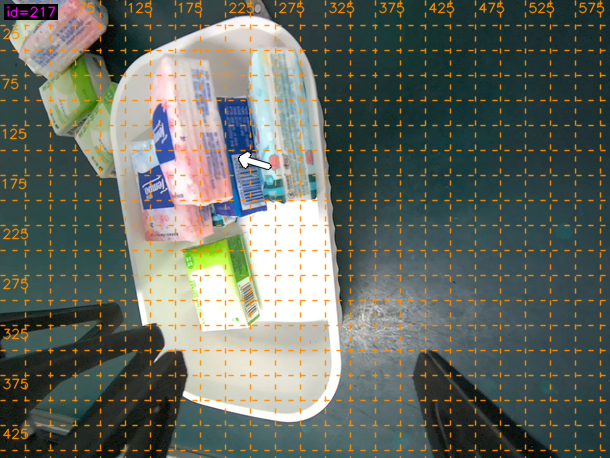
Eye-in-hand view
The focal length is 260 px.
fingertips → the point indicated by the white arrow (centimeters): 13.1
